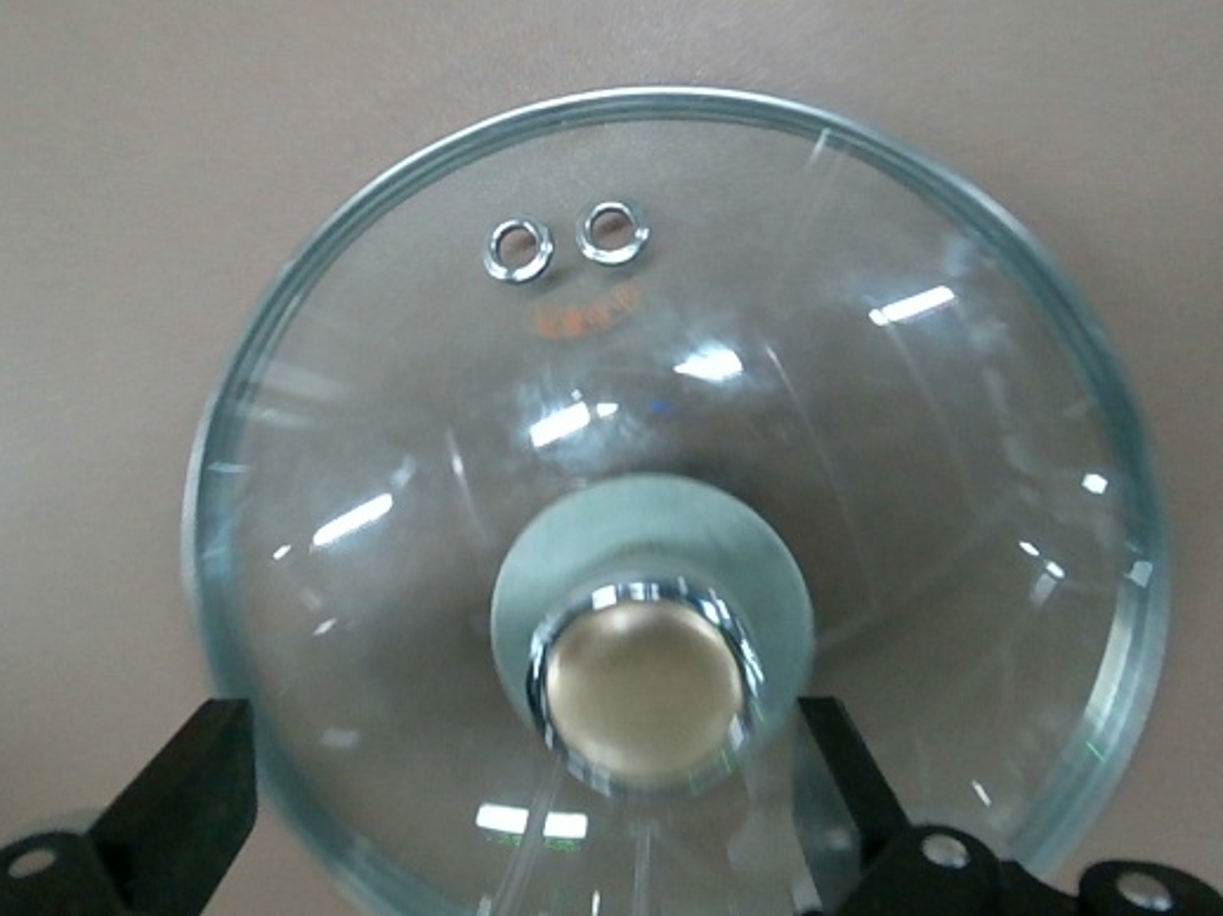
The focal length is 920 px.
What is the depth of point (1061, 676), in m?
0.224
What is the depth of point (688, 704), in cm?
16.5
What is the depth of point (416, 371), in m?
0.228
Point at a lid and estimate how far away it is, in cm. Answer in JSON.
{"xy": [666, 411], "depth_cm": 22.4}
